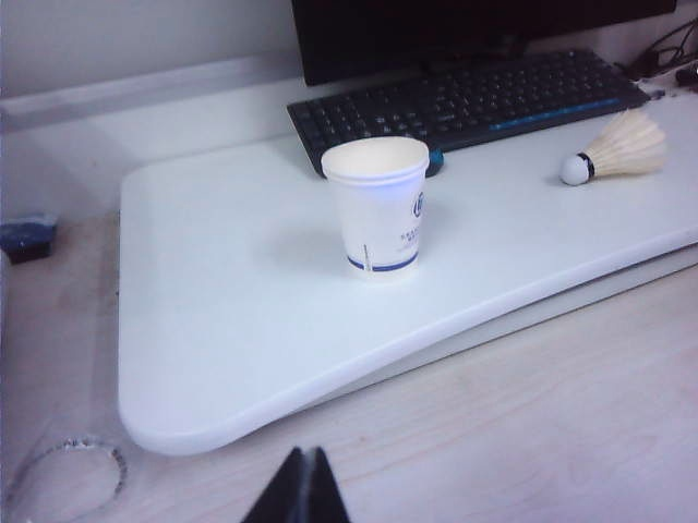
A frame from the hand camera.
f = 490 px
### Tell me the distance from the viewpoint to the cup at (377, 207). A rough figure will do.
Approx. 33 cm

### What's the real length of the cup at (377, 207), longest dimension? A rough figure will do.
Approx. 10 cm

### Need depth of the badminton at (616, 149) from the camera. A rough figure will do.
Approx. 46 cm

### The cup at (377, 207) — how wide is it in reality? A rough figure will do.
Approx. 6 cm

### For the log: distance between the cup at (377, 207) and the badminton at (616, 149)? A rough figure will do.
Approx. 27 cm

